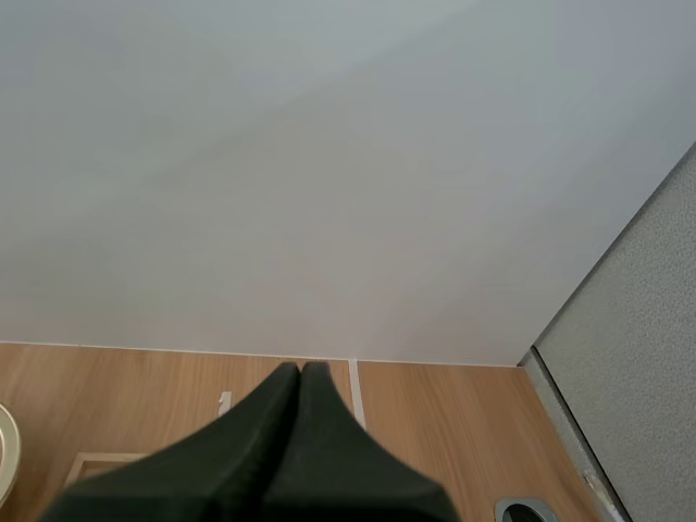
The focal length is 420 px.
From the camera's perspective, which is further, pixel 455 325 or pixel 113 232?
pixel 455 325

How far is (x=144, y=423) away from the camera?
18.30 inches

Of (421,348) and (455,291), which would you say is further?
(421,348)

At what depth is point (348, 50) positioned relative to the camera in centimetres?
32.4

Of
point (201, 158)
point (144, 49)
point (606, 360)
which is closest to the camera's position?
point (144, 49)

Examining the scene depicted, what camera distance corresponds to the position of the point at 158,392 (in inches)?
19.60

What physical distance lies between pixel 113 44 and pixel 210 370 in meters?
0.37

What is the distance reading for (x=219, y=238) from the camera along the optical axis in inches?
17.03

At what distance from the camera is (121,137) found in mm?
353

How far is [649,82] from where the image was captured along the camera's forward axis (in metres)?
0.36

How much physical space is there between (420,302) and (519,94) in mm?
262

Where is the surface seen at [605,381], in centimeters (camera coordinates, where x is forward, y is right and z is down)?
(50.3, 30.6, 13.9)

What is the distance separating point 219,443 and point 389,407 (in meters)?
0.51

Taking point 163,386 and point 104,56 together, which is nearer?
point 104,56

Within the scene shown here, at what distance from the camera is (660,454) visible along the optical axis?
43.4cm

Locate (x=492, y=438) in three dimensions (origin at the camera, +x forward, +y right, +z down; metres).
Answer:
(0.534, 0.180, 0.221)

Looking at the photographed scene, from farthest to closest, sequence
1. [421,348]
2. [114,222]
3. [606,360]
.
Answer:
[421,348] > [606,360] > [114,222]

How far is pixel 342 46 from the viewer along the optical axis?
1.056 ft

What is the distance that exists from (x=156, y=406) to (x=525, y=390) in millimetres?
494

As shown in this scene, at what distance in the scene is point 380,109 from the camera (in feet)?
1.17

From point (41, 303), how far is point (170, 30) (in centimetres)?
34.9

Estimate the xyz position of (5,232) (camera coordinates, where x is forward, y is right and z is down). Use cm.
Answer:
(40.6, -33.5, -3.2)

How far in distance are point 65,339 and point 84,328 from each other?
3.5 cm
